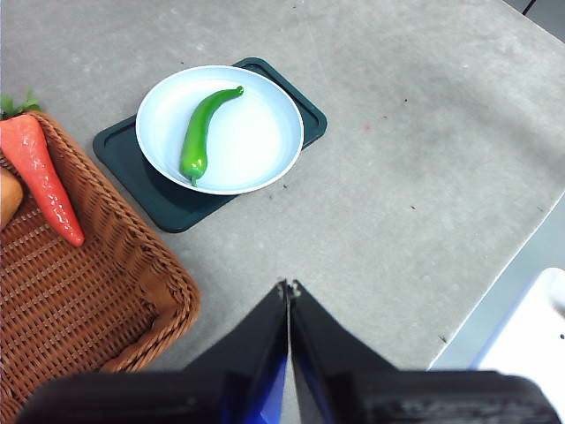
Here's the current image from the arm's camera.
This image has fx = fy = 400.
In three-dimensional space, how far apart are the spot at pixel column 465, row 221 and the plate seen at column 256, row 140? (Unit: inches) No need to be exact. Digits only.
11
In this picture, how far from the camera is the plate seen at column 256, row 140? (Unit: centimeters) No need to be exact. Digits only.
52
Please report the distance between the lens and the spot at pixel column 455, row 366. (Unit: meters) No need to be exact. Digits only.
0.42
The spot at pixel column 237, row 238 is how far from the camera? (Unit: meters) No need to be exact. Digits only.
0.45
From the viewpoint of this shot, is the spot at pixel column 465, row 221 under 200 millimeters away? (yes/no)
no
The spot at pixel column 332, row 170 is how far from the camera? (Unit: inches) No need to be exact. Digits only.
20
